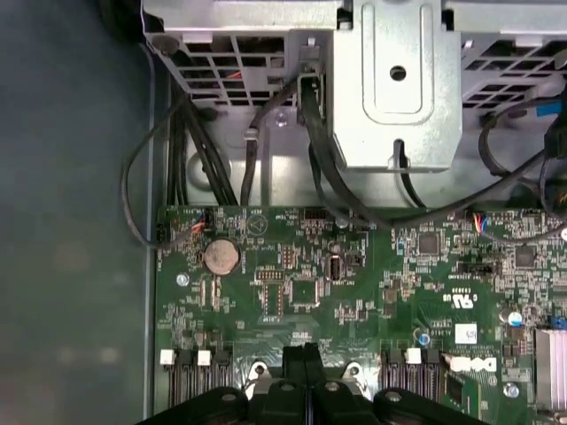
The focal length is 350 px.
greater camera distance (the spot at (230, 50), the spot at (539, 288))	the spot at (539, 288)
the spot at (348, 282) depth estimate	20.9 cm
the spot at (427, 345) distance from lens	20.1 cm
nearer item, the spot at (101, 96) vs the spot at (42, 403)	the spot at (42, 403)
